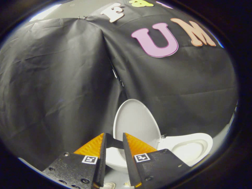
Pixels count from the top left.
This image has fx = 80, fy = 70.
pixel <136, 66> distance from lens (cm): 58.8
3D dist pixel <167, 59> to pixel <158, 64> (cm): 7.8
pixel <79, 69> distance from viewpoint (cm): 41.2
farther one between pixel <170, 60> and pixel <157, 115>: pixel <157, 115>
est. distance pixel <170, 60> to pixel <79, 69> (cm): 57.9
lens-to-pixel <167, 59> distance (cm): 47.6
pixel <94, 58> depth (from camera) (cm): 49.8
